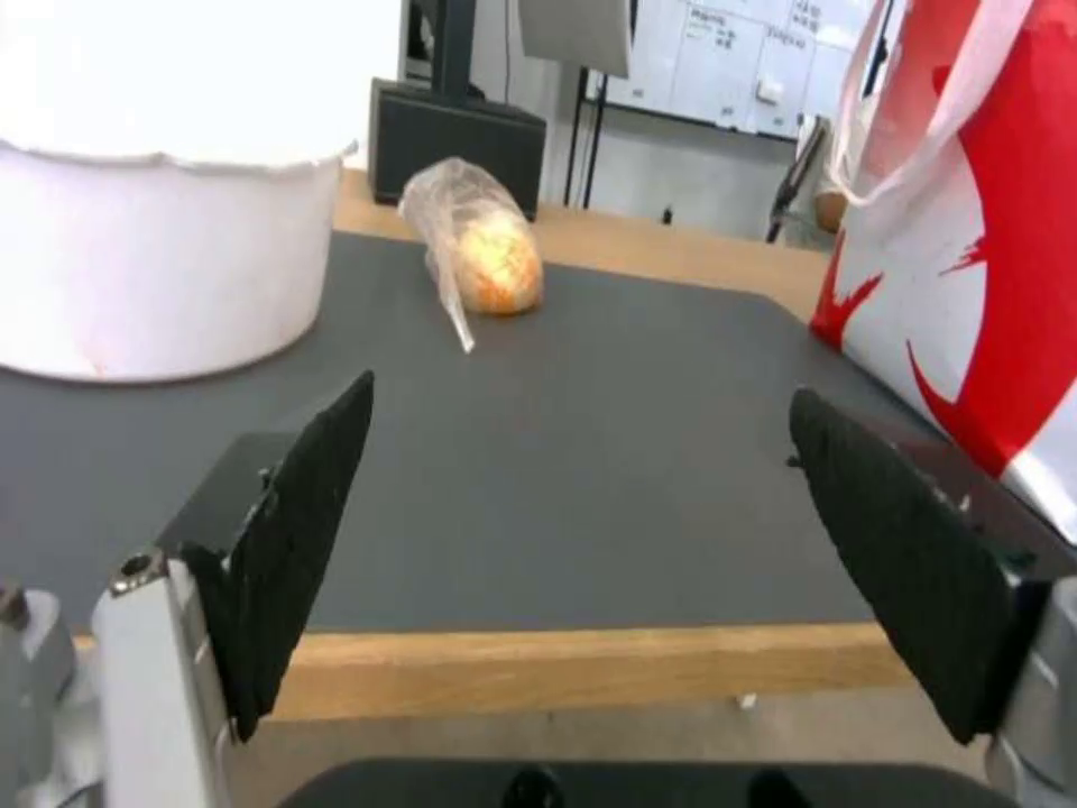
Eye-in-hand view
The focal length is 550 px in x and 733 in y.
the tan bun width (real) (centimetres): 6.5
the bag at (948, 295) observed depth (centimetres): 36.4
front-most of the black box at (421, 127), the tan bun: tan bun
